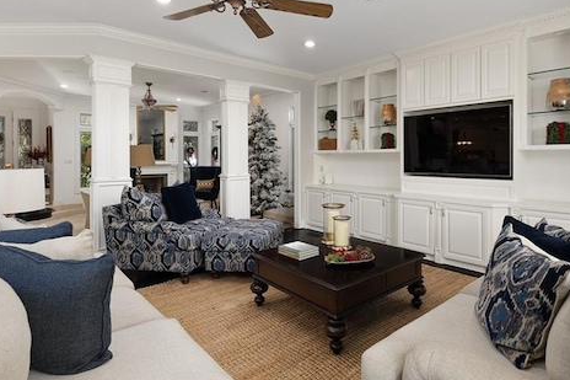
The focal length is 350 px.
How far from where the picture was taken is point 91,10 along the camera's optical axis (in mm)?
3631

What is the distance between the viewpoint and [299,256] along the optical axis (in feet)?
8.93

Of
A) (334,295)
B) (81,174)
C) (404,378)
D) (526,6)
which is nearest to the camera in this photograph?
(404,378)

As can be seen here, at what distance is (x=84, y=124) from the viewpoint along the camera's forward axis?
347 inches

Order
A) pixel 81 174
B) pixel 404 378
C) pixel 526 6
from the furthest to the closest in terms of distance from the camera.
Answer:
pixel 81 174, pixel 526 6, pixel 404 378

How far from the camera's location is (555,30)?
122 inches

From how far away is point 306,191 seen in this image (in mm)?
6045

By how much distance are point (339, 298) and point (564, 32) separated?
11.6ft

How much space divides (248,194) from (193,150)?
5.16 m

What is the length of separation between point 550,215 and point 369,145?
8.48 feet

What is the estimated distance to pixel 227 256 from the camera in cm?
372

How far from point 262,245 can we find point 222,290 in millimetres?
569

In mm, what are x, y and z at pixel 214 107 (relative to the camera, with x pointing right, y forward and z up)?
(-1851, 9629, 2253)

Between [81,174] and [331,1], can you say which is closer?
[331,1]

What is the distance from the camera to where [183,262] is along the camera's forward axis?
3744 mm

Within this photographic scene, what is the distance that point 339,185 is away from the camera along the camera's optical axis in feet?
19.3

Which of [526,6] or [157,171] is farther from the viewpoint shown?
[157,171]

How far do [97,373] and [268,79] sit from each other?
488cm

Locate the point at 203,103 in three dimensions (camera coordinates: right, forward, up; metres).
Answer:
(-2.12, 9.55, 2.33)

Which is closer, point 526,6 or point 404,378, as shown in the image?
point 404,378

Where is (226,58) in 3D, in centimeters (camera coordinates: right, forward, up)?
(-81, 503, 189)

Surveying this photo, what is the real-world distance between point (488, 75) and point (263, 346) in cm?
354

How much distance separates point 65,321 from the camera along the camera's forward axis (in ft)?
4.04
